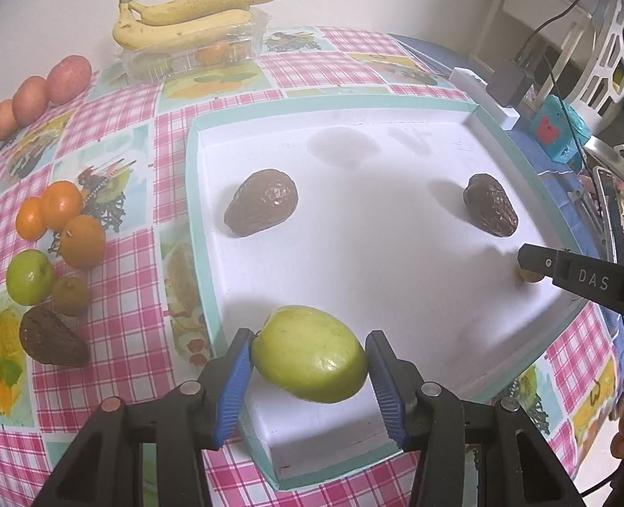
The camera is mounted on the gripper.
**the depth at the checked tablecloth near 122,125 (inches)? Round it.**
8 in

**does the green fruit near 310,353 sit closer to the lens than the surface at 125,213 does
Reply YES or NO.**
YES

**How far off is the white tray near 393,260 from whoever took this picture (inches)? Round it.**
7 in

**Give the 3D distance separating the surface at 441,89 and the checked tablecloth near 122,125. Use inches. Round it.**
14 in

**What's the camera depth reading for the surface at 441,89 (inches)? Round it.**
11 in

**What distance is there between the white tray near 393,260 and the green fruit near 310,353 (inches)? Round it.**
4 in

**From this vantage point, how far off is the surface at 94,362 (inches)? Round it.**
5 in

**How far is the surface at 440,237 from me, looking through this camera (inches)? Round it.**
7 in

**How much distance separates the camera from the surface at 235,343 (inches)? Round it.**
4 in

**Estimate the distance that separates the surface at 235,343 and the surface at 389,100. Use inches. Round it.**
9 in

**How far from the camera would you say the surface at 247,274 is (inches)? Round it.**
6 in

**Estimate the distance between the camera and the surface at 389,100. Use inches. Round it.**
8 in

